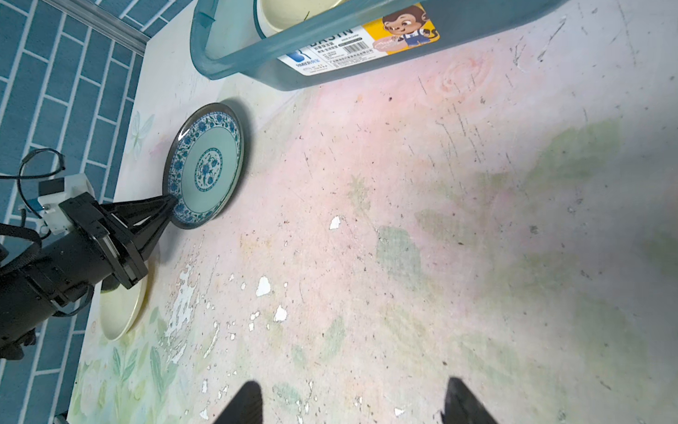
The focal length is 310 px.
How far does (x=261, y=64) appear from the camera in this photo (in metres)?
0.242

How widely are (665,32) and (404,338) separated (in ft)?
0.704

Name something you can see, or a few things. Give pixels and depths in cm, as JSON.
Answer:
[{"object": "pale plate", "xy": [123, 310], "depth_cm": 46.4}]

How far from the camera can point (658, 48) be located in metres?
0.160

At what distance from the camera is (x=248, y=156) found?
0.366 meters

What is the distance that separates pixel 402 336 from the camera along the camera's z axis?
0.212m

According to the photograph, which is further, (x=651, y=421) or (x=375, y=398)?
(x=375, y=398)

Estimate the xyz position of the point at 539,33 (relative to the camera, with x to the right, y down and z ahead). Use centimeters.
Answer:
(12.8, -10.6, 19.8)

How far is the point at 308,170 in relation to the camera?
30.0cm

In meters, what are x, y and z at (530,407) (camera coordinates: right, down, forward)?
(0.101, 0.096, 0.163)

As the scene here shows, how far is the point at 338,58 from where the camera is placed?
249mm

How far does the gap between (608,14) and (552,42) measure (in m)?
0.028

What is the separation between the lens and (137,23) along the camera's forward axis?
0.676 meters

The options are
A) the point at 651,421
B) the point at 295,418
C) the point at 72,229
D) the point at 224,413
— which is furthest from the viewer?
the point at 72,229

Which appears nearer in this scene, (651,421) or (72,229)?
(651,421)

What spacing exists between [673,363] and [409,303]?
12.7 centimetres

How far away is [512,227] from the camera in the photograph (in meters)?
0.185

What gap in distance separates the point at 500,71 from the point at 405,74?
0.239 ft
